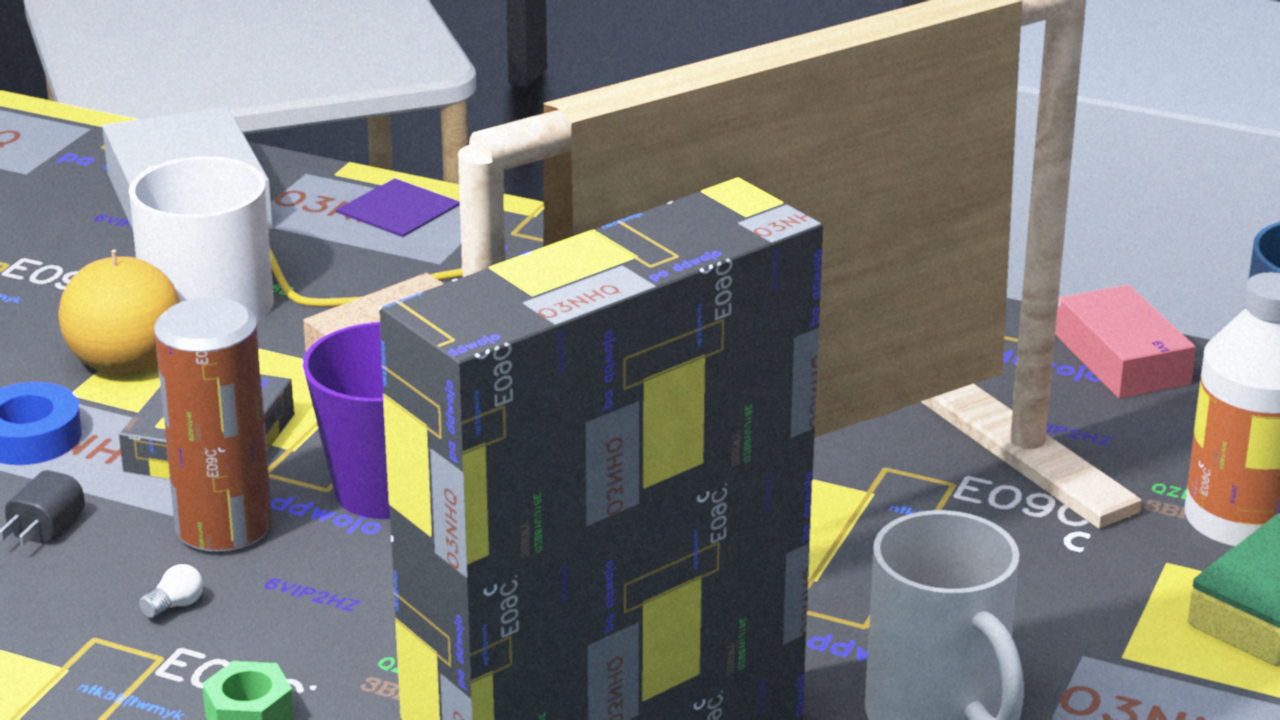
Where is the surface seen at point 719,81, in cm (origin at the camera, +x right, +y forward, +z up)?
(3.8, 127.9, 13.3)

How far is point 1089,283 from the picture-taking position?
9.225ft

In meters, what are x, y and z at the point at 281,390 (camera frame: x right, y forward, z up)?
(-0.208, 1.555, -0.018)

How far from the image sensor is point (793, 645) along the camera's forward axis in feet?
4.200

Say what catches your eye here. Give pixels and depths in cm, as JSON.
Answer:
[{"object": "box", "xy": [1125, 341], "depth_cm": 160.3}, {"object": "tile", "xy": [398, 207], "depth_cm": 180.6}]

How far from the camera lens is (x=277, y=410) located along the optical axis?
5.092 feet

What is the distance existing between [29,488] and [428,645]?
1.266 ft

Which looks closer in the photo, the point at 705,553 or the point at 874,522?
the point at 705,553

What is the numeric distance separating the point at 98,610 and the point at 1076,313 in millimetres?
614

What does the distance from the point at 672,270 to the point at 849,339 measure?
279 mm

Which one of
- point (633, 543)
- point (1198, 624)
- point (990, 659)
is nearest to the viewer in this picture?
point (633, 543)

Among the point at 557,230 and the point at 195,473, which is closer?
the point at 557,230

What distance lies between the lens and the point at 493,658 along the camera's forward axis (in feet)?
3.777

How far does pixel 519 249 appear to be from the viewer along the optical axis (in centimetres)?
176.0

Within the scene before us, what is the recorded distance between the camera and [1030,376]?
150.5cm

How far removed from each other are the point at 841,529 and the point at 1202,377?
0.212 metres

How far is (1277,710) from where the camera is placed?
1341 millimetres

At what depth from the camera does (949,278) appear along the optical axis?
1417mm
